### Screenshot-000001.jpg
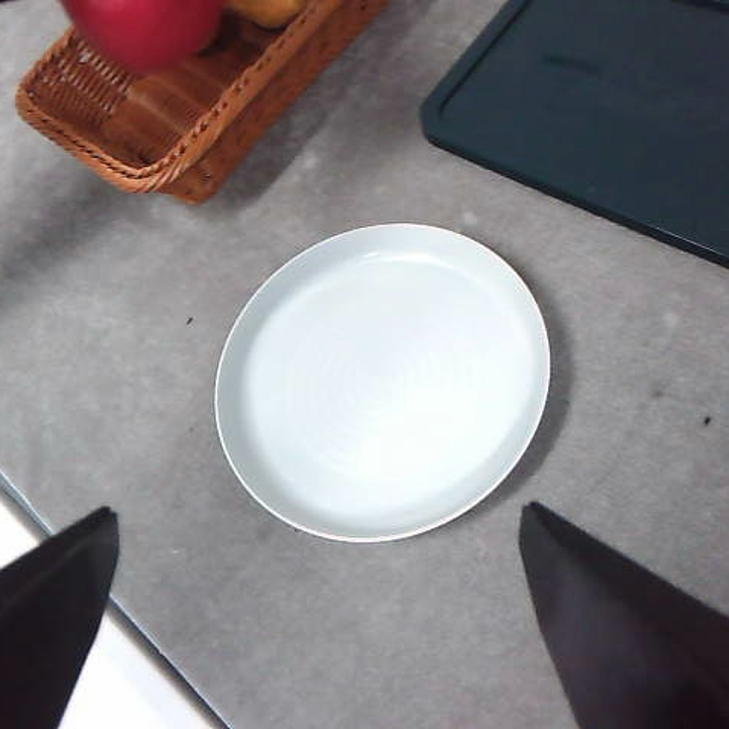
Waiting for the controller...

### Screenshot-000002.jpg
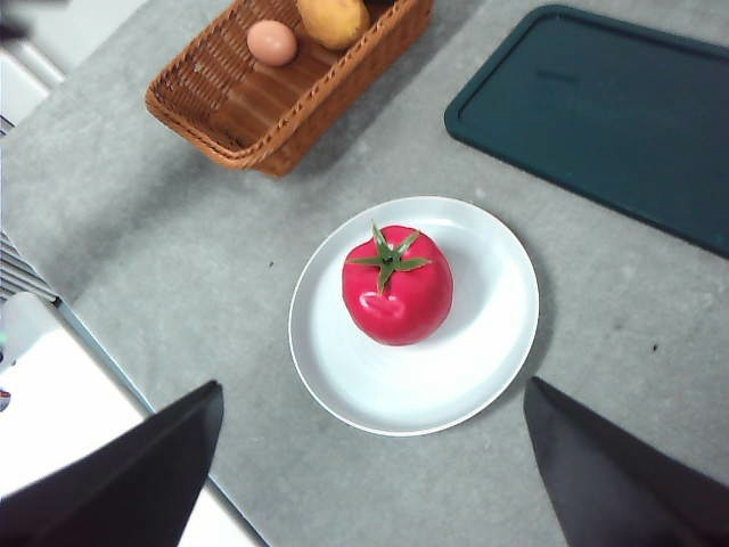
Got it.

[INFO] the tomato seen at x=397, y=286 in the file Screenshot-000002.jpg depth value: 13.1 in
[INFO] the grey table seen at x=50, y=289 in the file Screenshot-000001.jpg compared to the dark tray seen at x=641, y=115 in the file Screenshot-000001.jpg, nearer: The dark tray
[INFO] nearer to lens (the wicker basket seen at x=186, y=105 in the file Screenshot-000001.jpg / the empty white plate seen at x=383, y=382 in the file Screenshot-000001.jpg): The empty white plate
